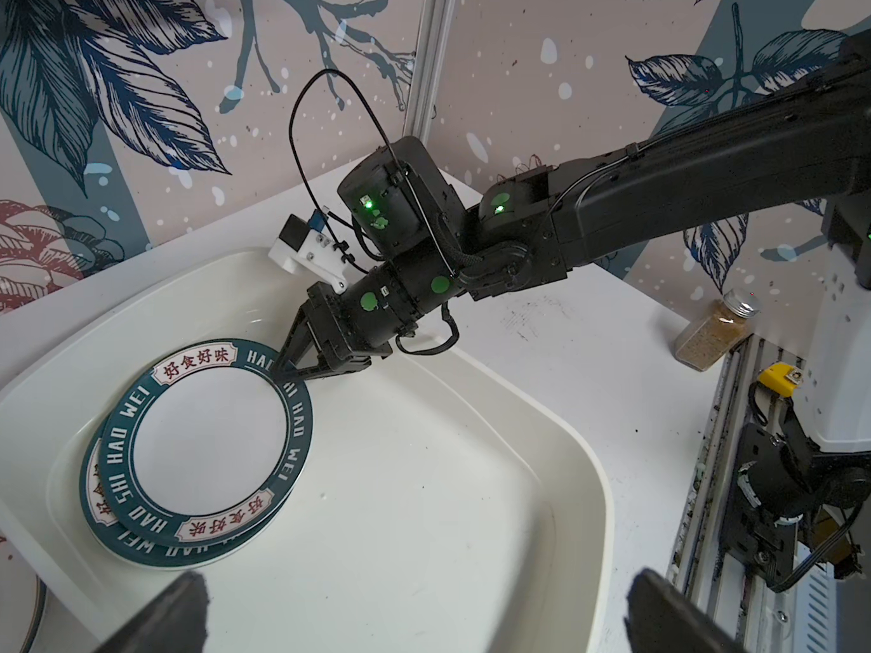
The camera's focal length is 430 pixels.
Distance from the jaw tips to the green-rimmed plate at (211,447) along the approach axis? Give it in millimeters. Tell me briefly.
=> About 273 millimeters along the axis.
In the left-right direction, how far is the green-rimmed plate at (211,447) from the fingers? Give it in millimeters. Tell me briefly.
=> About 195 millimeters left, I think.
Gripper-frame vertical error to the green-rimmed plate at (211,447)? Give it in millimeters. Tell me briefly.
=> You'd move 183 millimeters down.
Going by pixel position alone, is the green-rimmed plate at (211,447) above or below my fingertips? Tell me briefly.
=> In the image, the green-rimmed plate at (211,447) is above the fingertips.
